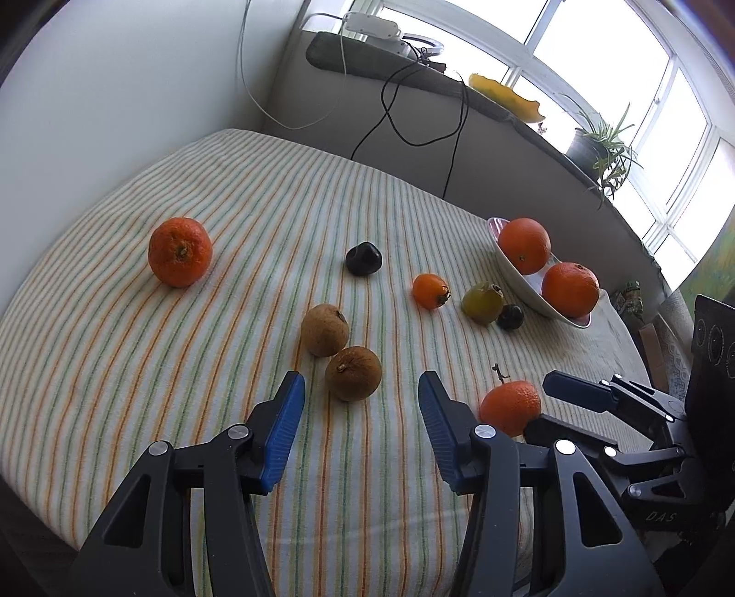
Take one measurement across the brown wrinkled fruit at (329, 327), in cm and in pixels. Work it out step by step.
Actual size ≈ 2.4 cm
Opposite edges: (303, 341), (345, 320)
Apparent size = √((345 - 303)² + (341 - 320)²) = 47 px
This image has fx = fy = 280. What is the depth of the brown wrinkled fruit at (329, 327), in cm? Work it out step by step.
Depth = focal length × actual size / apparent size = 280 × 2.4 / 47 = 14.3 cm
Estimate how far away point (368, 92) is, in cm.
43.1
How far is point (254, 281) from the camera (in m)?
0.161
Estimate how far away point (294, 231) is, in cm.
20.5
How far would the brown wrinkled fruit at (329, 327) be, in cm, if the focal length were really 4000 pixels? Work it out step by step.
Depth = focal length × actual size / apparent size = 4000 × 2.4 / 47 = 204.3 cm
